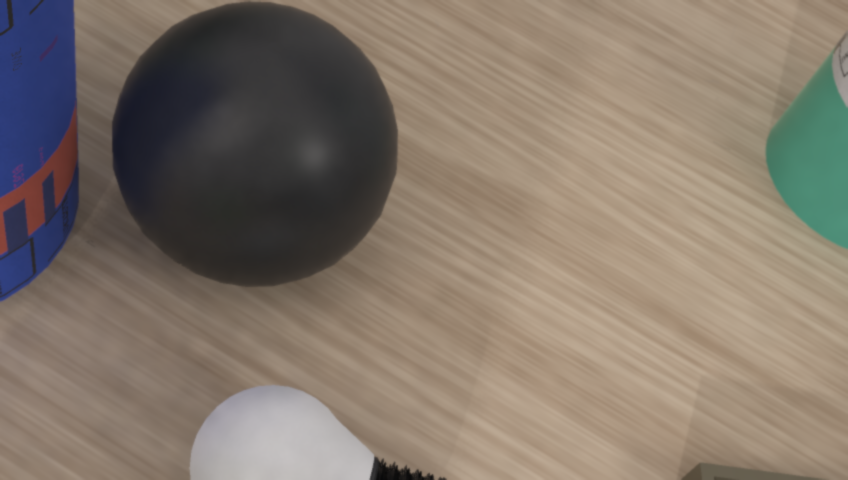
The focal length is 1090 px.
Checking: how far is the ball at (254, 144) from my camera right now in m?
0.224 m
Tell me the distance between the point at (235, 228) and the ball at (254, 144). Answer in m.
0.019 m
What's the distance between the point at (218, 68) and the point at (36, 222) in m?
0.054 m
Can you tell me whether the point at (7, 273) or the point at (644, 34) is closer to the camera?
The point at (7, 273)
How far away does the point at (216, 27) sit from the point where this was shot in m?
0.234 m
